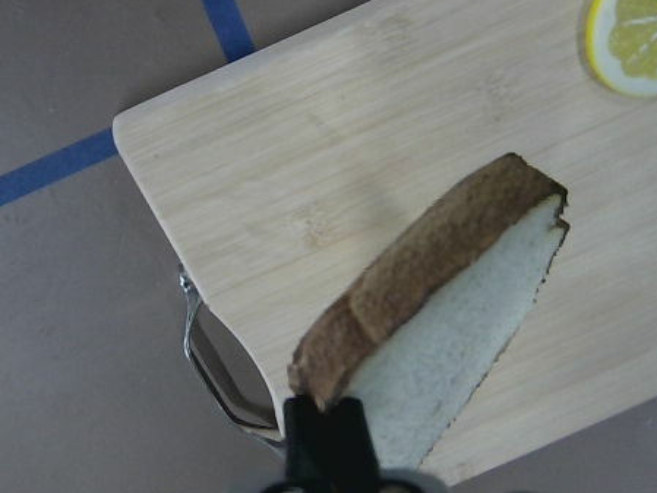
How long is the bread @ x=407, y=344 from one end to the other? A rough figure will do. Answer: 70 mm
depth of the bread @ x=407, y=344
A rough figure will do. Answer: 153 mm
